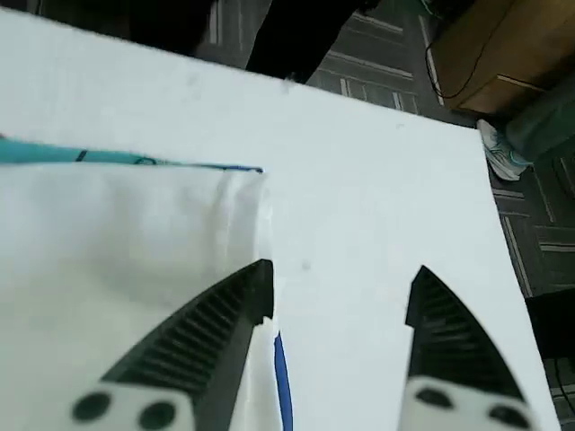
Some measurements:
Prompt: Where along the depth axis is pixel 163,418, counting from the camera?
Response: Roughly 7.2 centimeters from the viewpoint.

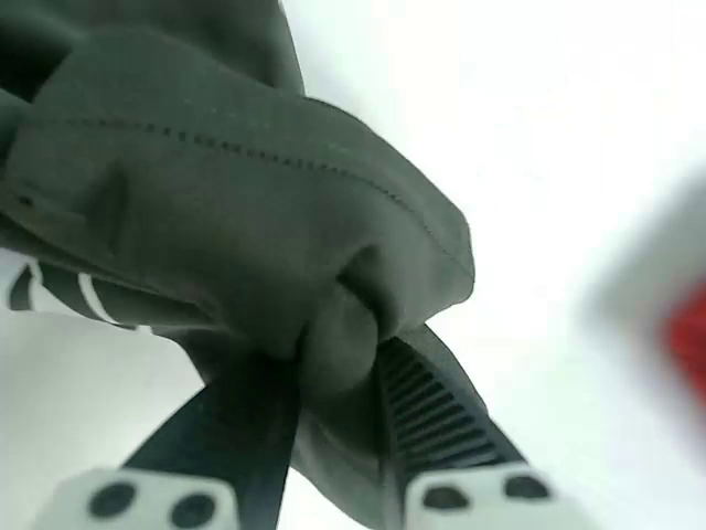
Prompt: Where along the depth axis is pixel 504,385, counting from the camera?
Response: Roughly 22.1 centimeters from the viewpoint.

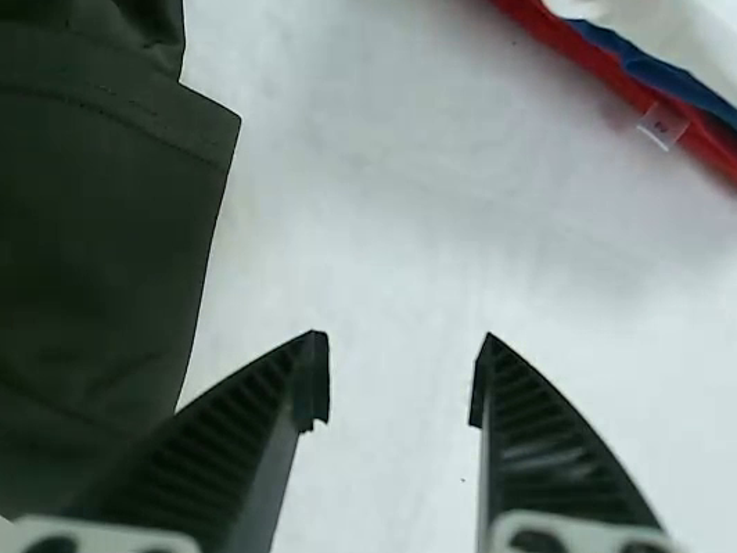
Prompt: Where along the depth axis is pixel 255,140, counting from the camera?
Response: Roughly 20.0 centimeters from the viewpoint.

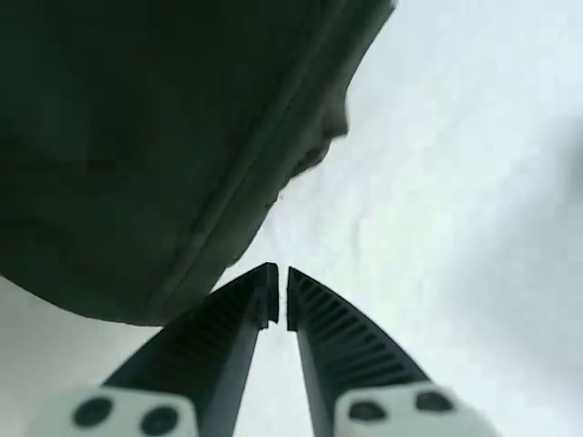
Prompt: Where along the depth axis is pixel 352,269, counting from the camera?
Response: Roughly 17.5 centimeters from the viewpoint.

